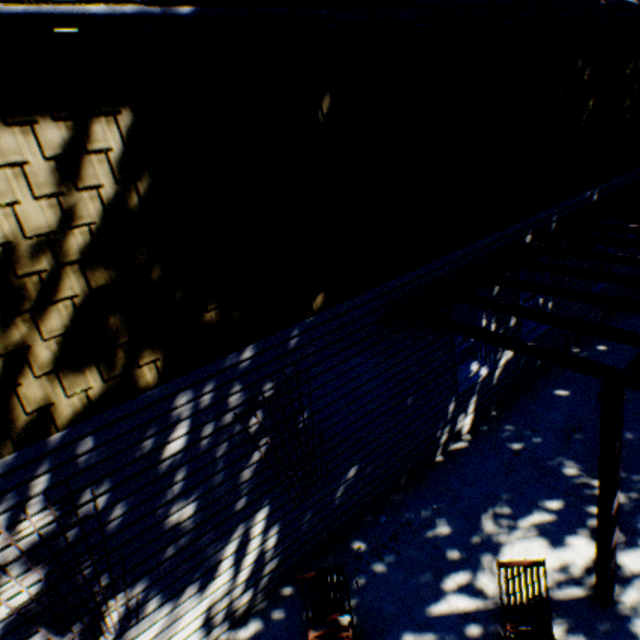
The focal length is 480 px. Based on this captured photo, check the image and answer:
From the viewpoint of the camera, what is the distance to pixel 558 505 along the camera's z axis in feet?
23.0

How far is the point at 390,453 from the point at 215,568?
2921 mm

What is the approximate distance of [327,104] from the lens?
5481 mm

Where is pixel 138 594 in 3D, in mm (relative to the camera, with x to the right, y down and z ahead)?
(-1899, 2916, 5636)

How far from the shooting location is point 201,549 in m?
5.98

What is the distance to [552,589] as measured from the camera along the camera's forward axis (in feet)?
19.6

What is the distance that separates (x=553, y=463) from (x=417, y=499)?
92.0 inches

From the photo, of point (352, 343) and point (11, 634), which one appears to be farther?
point (352, 343)

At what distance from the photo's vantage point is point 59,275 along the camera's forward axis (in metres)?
4.39

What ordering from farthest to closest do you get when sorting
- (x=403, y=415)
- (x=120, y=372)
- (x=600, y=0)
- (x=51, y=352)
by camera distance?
(x=600, y=0) → (x=403, y=415) → (x=120, y=372) → (x=51, y=352)

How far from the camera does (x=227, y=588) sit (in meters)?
6.34

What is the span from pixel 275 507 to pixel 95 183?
14.5 ft

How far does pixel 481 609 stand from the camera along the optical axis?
5961mm

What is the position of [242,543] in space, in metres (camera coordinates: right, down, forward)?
(-0.92, 2.74, 6.31)

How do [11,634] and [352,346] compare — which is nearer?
[11,634]

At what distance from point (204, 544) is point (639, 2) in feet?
42.2

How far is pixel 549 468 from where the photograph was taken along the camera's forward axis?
7.67 meters

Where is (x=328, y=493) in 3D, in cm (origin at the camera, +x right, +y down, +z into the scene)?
(18, 243, 703)

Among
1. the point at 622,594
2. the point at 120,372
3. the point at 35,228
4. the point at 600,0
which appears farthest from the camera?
the point at 600,0

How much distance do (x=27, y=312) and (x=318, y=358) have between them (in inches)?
126

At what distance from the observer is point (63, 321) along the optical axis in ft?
14.8

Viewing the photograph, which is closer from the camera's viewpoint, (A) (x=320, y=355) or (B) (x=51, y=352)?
(B) (x=51, y=352)

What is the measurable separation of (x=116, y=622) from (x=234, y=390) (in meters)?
2.63
